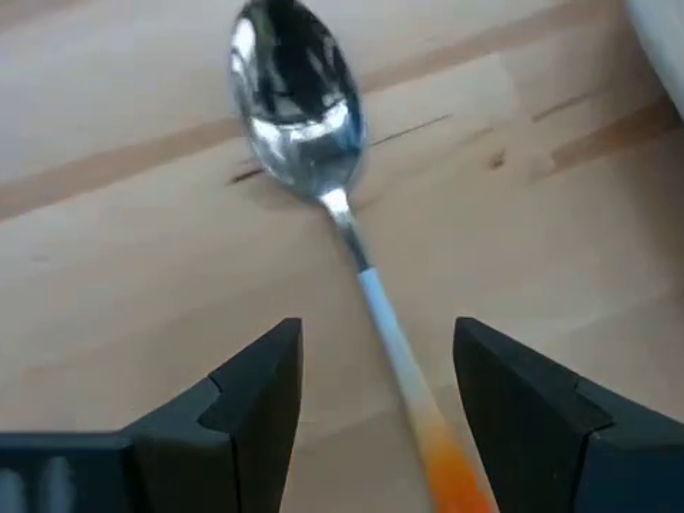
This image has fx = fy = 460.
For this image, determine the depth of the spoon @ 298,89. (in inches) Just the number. 4.8
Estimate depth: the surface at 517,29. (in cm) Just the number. 13.9
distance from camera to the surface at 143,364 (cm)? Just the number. 11.8
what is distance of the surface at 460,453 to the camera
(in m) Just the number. 0.115
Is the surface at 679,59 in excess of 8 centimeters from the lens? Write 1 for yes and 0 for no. 1
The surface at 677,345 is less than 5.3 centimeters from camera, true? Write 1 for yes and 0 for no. 0
